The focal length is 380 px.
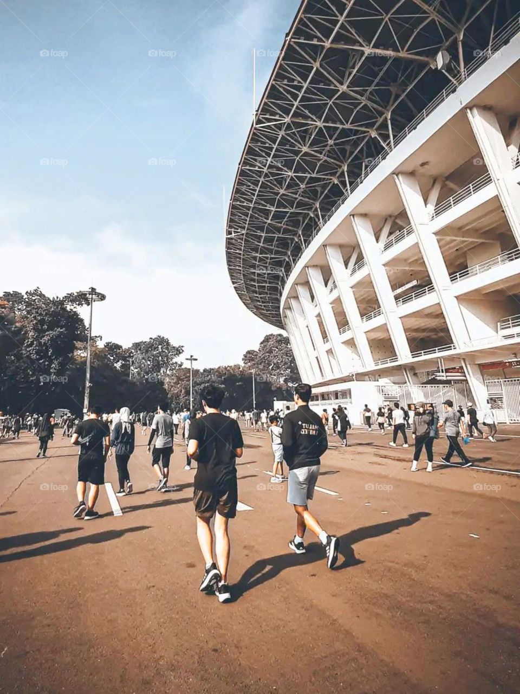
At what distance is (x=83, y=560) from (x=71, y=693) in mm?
2364

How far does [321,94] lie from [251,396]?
60.6 m

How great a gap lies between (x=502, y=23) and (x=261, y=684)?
29720 millimetres

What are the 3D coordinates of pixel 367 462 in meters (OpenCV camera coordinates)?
(3.36, 3.62, 11.92)

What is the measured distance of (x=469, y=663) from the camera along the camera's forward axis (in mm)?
2355

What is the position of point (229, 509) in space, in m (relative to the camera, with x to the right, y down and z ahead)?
(-0.29, 1.53, 3.57)

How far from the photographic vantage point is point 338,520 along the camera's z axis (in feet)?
18.2

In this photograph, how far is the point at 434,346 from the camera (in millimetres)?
37125

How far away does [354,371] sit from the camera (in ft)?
110

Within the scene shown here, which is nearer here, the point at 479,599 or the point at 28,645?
the point at 28,645

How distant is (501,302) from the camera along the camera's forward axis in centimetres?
2511

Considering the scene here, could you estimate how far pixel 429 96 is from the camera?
25516 millimetres

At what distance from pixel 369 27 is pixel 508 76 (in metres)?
7.95

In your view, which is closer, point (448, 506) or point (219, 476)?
point (219, 476)

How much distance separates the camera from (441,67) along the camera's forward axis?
20.4 metres

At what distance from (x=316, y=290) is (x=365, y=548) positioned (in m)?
34.6

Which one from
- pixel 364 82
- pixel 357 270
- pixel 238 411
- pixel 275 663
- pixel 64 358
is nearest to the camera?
pixel 275 663

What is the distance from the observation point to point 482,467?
1009 centimetres

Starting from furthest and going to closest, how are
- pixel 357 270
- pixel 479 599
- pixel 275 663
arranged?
pixel 357 270, pixel 479 599, pixel 275 663

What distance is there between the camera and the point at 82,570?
13.2 feet

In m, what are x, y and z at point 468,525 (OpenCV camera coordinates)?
(2.86, 2.44, 5.22)

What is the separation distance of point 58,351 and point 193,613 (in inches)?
1706

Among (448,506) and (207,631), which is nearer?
(207,631)
